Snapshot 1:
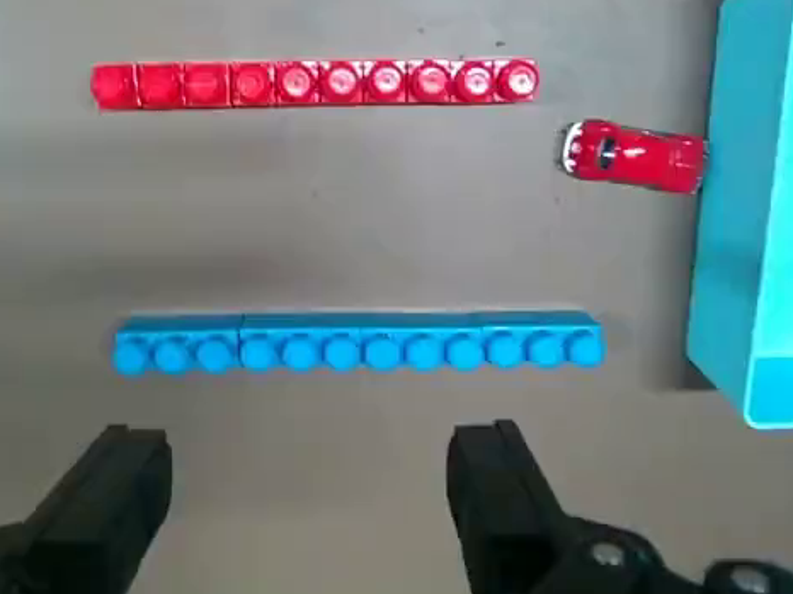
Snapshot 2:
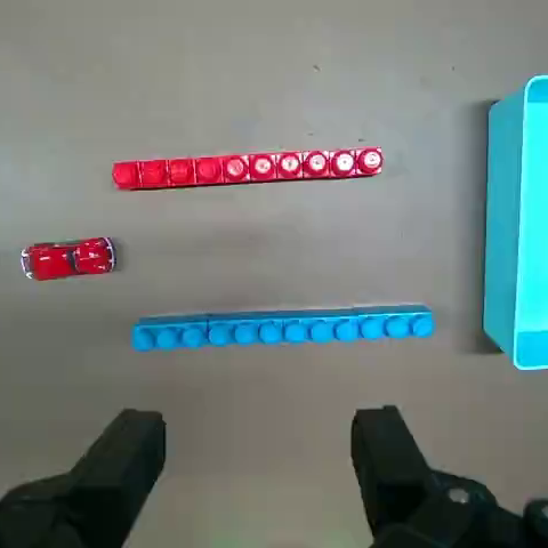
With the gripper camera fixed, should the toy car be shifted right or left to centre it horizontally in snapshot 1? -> left
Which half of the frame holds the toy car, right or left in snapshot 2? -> left
